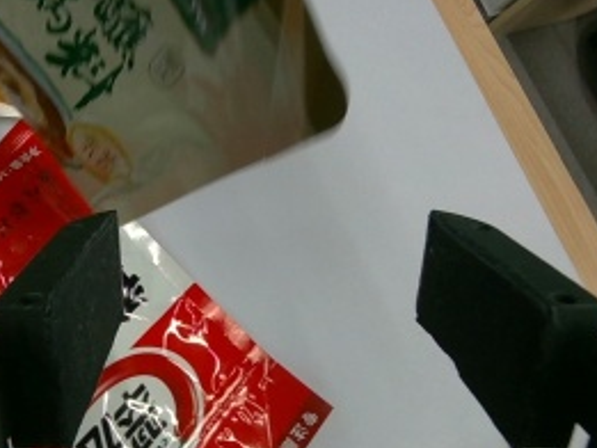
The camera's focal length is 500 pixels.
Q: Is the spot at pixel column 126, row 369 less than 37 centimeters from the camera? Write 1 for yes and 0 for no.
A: 1
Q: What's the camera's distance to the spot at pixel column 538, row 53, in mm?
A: approximately 1641 millimeters
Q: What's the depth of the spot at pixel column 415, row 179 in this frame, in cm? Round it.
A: approximately 38 centimeters
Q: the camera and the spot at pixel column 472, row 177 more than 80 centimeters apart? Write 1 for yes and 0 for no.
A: 0
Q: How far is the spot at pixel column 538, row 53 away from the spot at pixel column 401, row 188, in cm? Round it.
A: approximately 152 centimeters
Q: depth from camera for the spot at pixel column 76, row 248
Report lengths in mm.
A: approximately 79 millimeters
